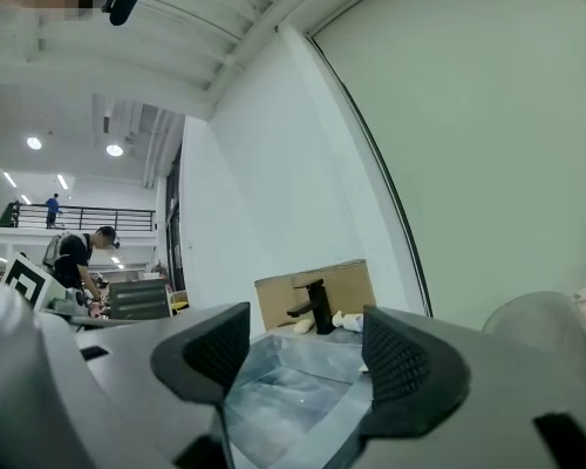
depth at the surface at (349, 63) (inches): 26.5
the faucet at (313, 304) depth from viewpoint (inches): 20.0
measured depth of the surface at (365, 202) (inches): 19.1
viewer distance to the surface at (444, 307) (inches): 19.0
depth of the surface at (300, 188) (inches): 27.8
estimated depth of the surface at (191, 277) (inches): 73.1
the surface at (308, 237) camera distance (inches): 26.8
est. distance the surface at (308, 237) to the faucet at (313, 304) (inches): 10.3
